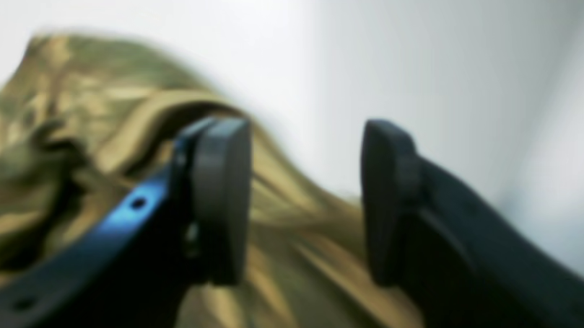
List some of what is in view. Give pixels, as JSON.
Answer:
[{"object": "shirt", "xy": [271, 314]}]

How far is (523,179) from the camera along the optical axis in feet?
0.589

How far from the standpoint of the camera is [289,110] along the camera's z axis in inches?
9.39

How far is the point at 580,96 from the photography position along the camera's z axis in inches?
7.29

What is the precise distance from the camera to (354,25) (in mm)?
247

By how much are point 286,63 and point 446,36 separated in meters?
0.096

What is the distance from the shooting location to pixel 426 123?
20.6cm

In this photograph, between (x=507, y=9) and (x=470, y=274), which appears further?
(x=507, y=9)

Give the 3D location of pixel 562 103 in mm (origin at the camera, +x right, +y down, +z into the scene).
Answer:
(130, -29, 187)

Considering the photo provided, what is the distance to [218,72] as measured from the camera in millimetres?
270

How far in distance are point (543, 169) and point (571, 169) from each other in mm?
11

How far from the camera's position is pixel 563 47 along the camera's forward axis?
0.197m

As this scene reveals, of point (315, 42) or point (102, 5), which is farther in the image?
point (102, 5)

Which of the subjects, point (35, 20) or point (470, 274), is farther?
point (35, 20)

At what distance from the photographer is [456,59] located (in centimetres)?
21.5

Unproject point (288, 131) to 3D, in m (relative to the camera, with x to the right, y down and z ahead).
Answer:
(-0.002, -0.019, 0.232)

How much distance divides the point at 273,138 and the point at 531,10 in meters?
0.157
